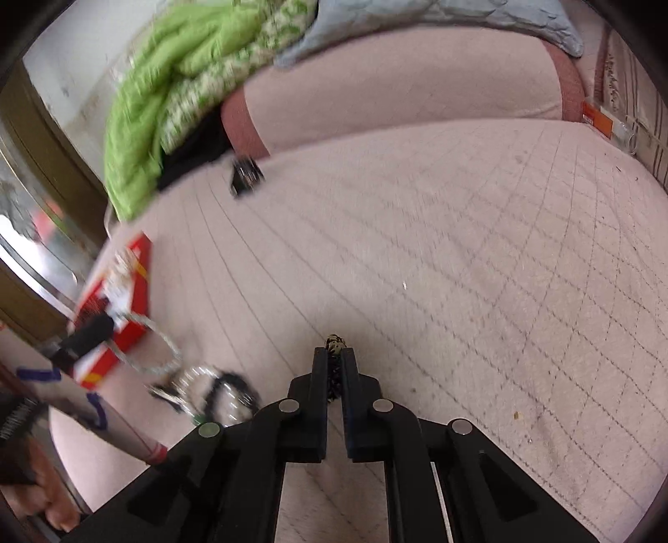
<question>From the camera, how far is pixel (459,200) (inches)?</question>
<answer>Roughly 8.8 inches</answer>
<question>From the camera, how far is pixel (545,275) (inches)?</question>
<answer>Roughly 6.0 inches</answer>
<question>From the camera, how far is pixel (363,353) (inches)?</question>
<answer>Roughly 7.0 inches</answer>
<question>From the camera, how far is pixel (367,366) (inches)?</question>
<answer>Roughly 6.7 inches</answer>
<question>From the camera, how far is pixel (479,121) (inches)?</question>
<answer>Roughly 12.3 inches</answer>
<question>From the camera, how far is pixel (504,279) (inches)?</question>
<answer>Roughly 6.5 inches</answer>
